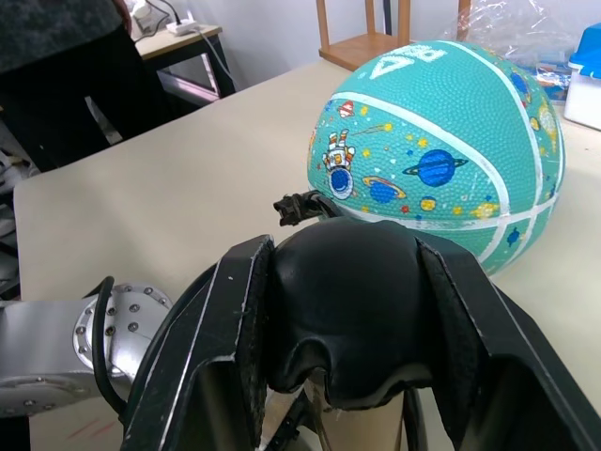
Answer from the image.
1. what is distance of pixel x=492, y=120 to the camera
Approx. 188 millimetres.
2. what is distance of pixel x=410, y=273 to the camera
Approx. 75 millimetres.
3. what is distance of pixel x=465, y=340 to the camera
Approx. 61 millimetres.
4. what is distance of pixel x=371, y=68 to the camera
Approx. 228 millimetres.
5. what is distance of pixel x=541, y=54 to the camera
Approx. 458 millimetres.
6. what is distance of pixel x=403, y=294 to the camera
Approx. 71 millimetres.
